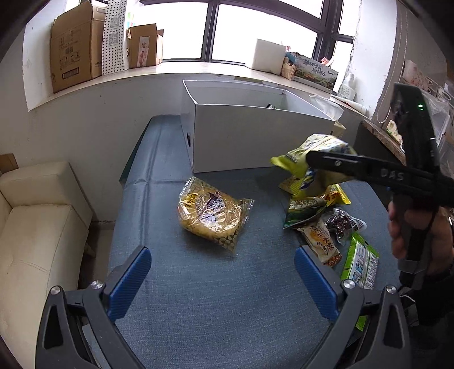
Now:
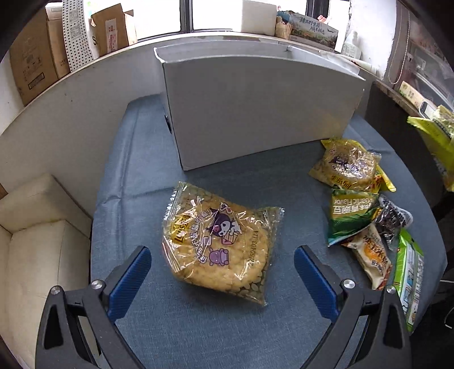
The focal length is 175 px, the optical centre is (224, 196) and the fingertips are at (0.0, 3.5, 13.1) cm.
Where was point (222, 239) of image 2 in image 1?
[213, 209]
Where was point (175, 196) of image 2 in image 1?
[188, 184]
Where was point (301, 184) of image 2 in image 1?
[272, 191]
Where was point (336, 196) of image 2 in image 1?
[292, 199]
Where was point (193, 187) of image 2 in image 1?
[200, 180]
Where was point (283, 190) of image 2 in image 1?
[258, 193]
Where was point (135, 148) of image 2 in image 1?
[159, 152]
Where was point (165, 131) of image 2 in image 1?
[182, 145]
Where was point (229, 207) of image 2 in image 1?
[220, 194]
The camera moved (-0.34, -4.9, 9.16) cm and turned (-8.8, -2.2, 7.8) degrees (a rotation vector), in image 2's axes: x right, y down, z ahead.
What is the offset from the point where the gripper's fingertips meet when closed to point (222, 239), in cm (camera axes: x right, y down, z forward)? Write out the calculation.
In image 1: (213, 209)
Lens distortion: small
With the camera's turn undone = (213, 209) rotated by (8.8, 2.2, -7.8) degrees = (220, 183)
Parallax in y = 183 - 239 = -56 px
Pixels from centre = 183 - 196 = -13 px
Depth = (focal length * move down - pixels from centre * move ahead) / parallax = (175 * (-4.9) - (-13) * 9.16) / (-56) = (-857.5 - (-119.08)) / (-56) = -738.42 / (-56) = 13.2 cm
Right of the camera = (x - centre x) * depth / focal length = (222 - 224) * 13.2 / 175 = -0.2 cm
Down from the camera = (y - centre y) * depth / focal length = (239 - 196) * 13.2 / 175 = 3.2 cm
From the fingertips = (right, down, depth) - fingertips = (-0.2, 3.2, 13.2) - (0.0, 3.5, 13.1) = (-0.2, -0.3, 0.1) cm
Between the fingers? yes
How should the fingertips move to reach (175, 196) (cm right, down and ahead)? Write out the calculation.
In image 1: (188, 184)
Lens distortion: small
With the camera's turn undone = (188, 184) rotated by (8.8, 2.2, -7.8) degrees = (191, 161)
Parallax in y = 161 - 196 = -35 px
Pixels from centre = 161 - 196 = -35 px
Depth = (focal length * move down - pixels from centre * move ahead) / parallax = (175 * (-4.9) - (-35) * 9.16) / (-35) = (-857.5 - (-320.6)) / (-35) = -536.9 / (-35) = 15.3 cm
Right of the camera = (x - centre x) * depth / focal length = (175 - 224) * 15.3 / 175 = -4.3 cm
Down from the camera = (y - centre y) * depth / focal length = (196 - 196) * 15.3 / 175 = 0.0 cm
From the fingertips = (right, down, depth) - fingertips = (-4.3, 0.0, 15.3) - (0.0, 3.5, 13.1) = (-4.3, -3.5, 2.2) cm
Between the fingers? no
